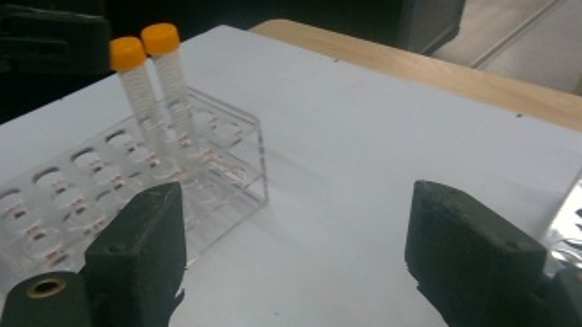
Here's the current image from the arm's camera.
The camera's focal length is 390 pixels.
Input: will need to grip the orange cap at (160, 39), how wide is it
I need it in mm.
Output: 20 millimetres
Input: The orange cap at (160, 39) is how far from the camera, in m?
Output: 0.224 metres
